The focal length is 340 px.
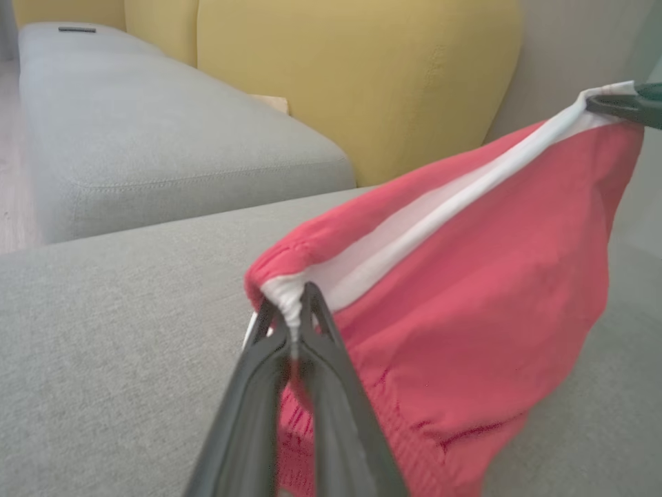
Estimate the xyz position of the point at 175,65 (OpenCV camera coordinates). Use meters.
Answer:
(-0.525, -0.623, 1.097)

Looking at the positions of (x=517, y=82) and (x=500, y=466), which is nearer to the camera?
(x=500, y=466)

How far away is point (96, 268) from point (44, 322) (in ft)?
0.207

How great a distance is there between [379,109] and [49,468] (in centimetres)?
73.3

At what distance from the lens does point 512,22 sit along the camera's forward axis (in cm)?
69.4

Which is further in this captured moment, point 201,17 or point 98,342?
point 201,17

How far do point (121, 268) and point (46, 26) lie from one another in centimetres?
205.8

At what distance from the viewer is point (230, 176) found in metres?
0.534

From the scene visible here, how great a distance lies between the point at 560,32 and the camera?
73.4 cm

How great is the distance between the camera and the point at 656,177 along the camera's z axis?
0.874m

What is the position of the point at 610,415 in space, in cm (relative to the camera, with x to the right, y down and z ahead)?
(18.0, 10.8, 22.5)

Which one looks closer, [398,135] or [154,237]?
[154,237]

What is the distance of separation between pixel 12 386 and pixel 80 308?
6.1cm

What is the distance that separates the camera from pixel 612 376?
0.842ft

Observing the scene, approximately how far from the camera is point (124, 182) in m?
0.439

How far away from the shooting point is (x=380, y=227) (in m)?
0.134

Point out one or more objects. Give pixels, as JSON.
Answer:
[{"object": "red cloth", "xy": [470, 331]}]

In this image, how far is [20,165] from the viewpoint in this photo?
105.1cm
